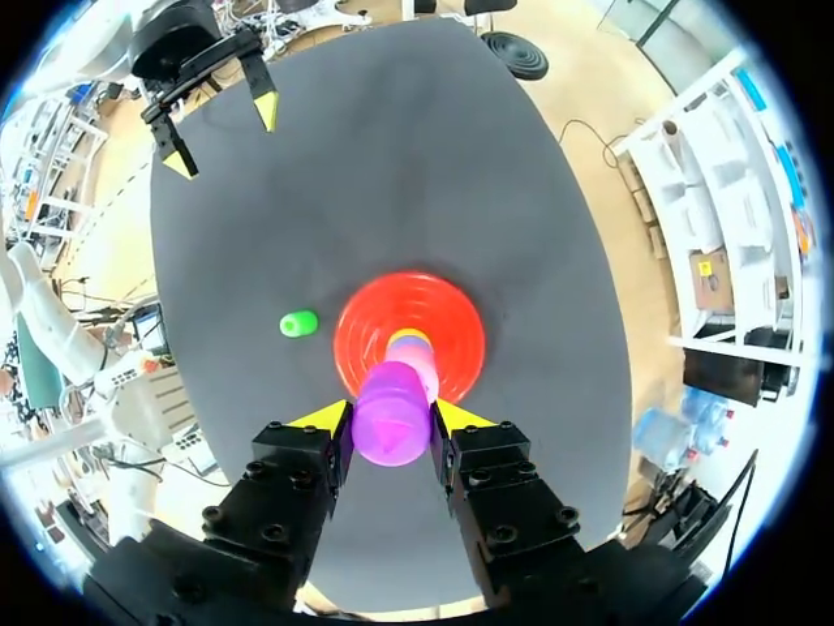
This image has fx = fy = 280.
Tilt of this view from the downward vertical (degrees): 2°
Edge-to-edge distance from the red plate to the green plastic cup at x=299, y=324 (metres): 0.026 m
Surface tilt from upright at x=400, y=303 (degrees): 87°
